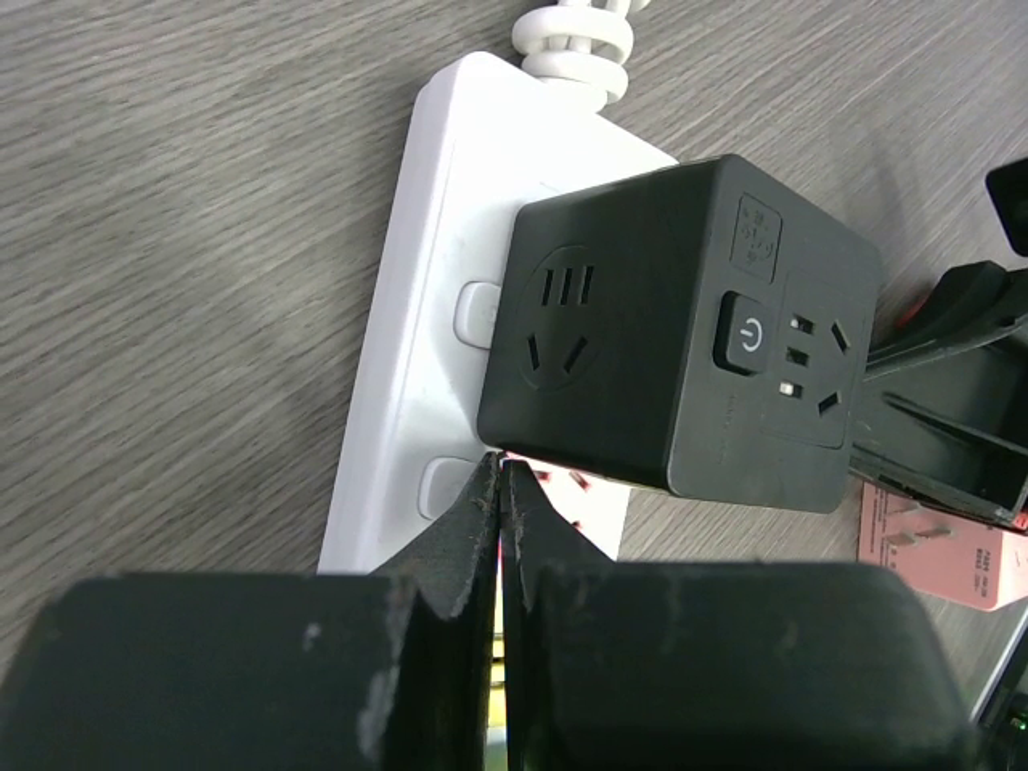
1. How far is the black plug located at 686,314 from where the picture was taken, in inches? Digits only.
4.1
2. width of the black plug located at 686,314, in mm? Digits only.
56
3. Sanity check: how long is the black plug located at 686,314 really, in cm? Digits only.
8.1
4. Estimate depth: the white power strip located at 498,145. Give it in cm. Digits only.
14.6
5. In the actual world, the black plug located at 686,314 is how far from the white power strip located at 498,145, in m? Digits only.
0.069
